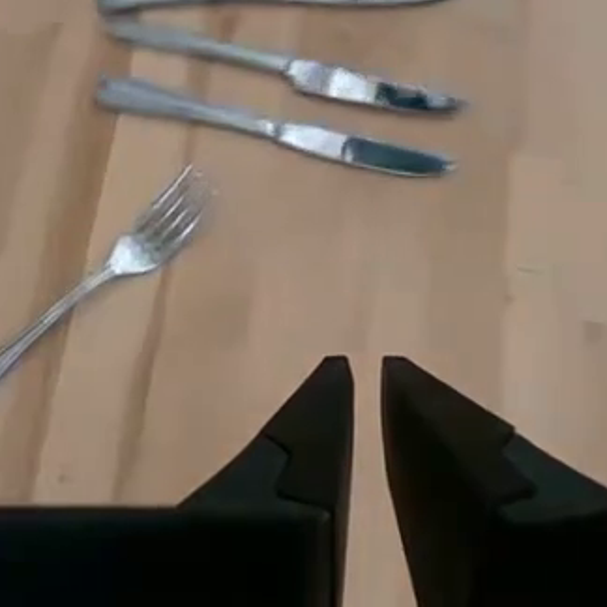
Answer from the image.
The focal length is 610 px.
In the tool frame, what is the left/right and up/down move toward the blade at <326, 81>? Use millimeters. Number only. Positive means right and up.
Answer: -1, 35
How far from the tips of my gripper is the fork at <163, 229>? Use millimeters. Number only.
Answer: 248
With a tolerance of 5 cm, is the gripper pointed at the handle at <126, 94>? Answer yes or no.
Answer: No
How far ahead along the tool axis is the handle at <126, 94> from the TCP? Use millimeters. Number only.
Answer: 270
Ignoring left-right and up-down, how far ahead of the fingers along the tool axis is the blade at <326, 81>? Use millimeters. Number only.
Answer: 288
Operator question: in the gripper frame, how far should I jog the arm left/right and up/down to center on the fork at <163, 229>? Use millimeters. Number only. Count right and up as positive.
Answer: -92, -40
